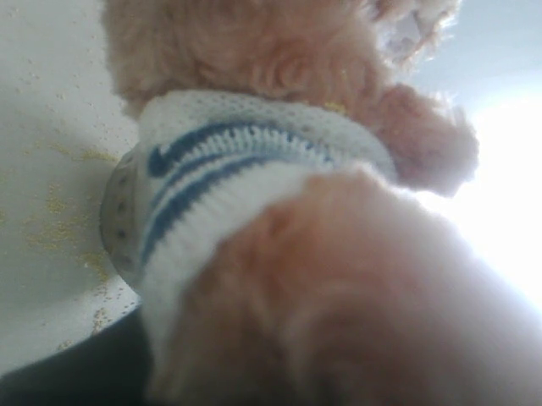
Estimate depth: pixel (527, 224).
(A) 26.6cm (B) 104.4cm (C) 13.5cm (D) 52.7cm

(B) 104.4cm

Who is nearer to the camera, pixel (36, 48) or pixel (88, 40)?
(A) pixel (88, 40) (B) pixel (36, 48)

(B) pixel (36, 48)

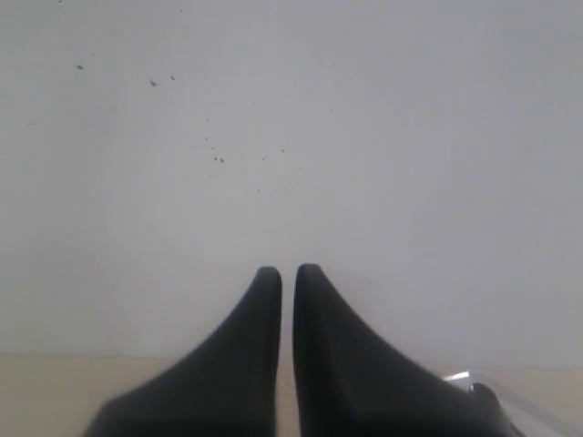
Estimate depth: pixel (155, 49).
(A) 57.8cm (B) 97.6cm

(A) 57.8cm

Who is nearer to the camera, pixel (526, 99) or pixel (159, 28)?
(A) pixel (526, 99) (B) pixel (159, 28)

(B) pixel (159, 28)

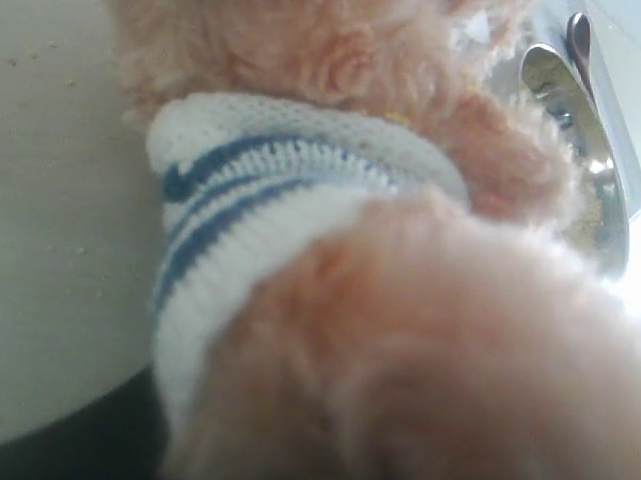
Estimate depth: pixel (31, 48).
(A) 16.0cm (B) 9.8cm

(A) 16.0cm

